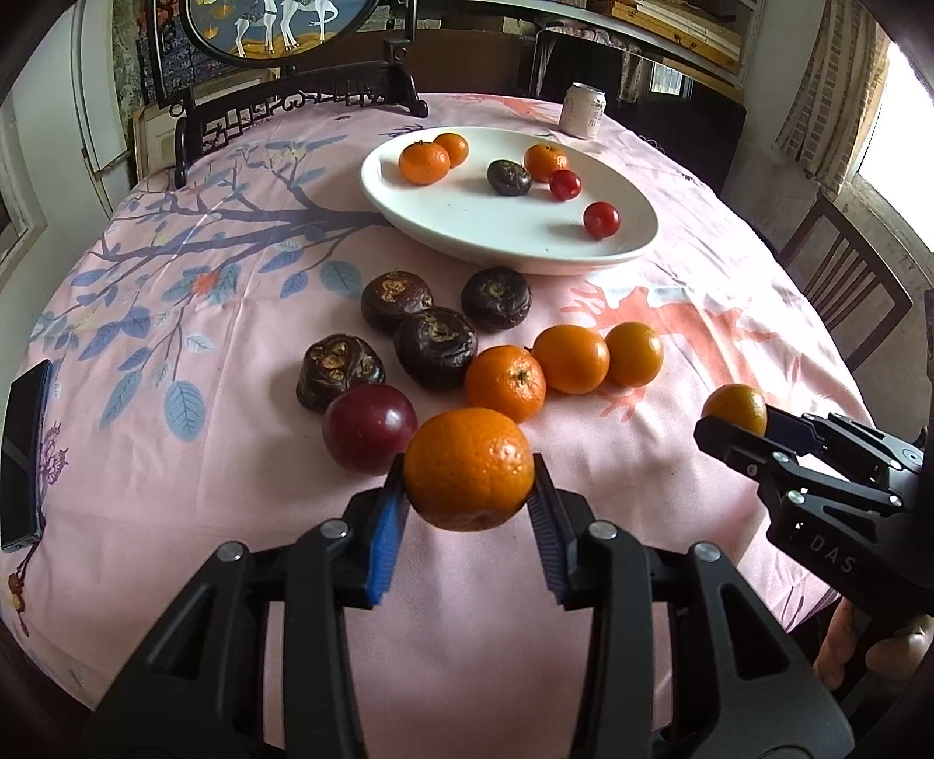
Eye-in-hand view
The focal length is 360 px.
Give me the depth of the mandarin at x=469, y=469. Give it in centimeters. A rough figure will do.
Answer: 9 cm
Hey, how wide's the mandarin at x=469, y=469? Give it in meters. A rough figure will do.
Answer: 0.04 m
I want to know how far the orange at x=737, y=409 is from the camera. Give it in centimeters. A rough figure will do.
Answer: 13 cm
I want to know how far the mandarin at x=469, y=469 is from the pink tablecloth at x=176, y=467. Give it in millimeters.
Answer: 155 mm
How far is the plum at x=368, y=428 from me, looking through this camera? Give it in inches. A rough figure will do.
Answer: 5 in
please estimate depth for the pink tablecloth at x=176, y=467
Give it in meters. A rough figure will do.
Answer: 0.13 m
